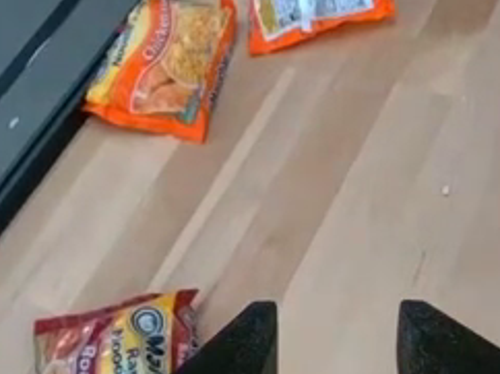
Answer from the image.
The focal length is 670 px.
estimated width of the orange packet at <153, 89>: 9 cm.
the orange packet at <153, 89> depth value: 53 cm.
